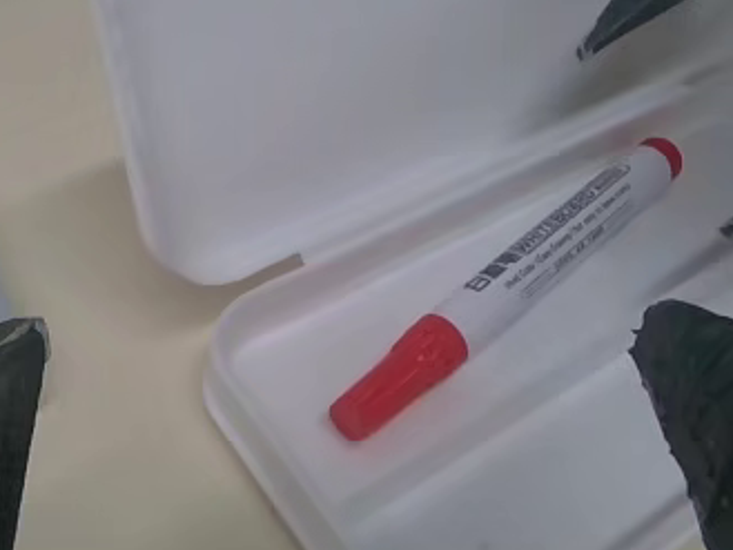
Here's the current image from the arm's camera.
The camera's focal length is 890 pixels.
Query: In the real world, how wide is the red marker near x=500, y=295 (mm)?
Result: Maybe 14 mm.
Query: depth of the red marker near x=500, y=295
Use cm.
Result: The red marker near x=500, y=295 sits about 21.3 cm away.
